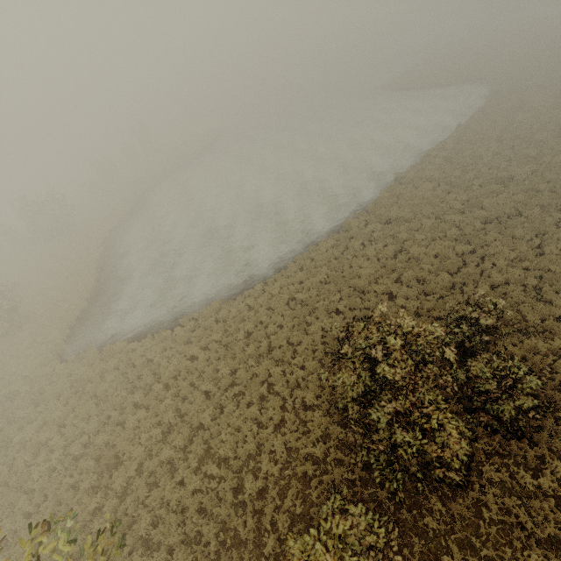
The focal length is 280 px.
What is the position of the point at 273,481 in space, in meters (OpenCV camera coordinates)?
(-0.23, 7.00, 9.76)

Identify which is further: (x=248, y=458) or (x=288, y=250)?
(x=288, y=250)

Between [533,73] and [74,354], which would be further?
[533,73]

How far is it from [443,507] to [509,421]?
308 cm

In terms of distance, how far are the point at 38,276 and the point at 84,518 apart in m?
26.5

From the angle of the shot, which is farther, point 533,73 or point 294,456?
point 533,73

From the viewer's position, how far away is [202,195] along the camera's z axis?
34500 mm

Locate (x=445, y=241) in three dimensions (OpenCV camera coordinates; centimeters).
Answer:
(934, -220, 1585)

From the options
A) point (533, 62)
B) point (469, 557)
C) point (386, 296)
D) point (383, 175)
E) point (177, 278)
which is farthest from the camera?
point (533, 62)

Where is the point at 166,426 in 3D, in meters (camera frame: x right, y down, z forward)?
(-5.00, 6.43, 12.37)

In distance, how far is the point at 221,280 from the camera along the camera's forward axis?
19953 mm

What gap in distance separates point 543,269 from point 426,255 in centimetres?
493

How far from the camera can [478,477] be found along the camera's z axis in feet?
27.6

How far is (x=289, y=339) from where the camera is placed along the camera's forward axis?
1412cm

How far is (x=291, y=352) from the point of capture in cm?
1329

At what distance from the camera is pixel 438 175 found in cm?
2097

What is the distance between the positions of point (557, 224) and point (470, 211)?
13.5ft

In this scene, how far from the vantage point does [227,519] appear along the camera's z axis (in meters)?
9.07

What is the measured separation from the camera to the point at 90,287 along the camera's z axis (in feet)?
78.0

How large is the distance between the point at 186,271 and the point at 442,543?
20.4 meters

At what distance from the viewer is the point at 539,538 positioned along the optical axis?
6984mm

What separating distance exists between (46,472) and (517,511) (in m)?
17.3

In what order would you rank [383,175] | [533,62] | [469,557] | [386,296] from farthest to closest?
1. [533,62]
2. [383,175]
3. [386,296]
4. [469,557]
